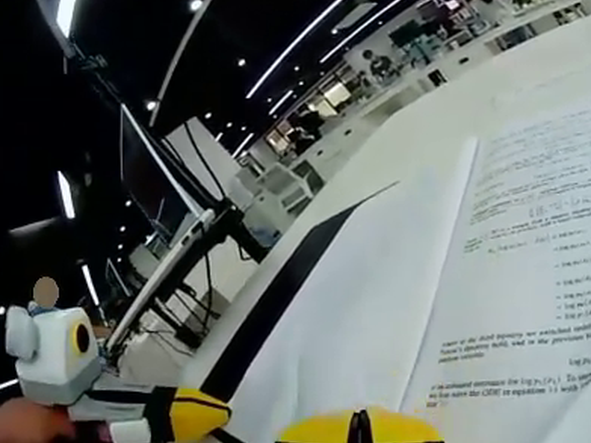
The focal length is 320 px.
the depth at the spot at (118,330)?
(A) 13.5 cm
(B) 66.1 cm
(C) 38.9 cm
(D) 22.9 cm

C

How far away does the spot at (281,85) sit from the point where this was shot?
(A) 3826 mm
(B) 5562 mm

B

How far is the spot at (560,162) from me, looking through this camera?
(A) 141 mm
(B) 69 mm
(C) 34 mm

A

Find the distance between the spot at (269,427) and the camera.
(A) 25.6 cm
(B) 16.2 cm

B

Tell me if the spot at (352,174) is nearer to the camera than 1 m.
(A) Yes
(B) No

A

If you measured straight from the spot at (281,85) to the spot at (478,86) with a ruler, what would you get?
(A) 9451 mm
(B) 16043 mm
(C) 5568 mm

C

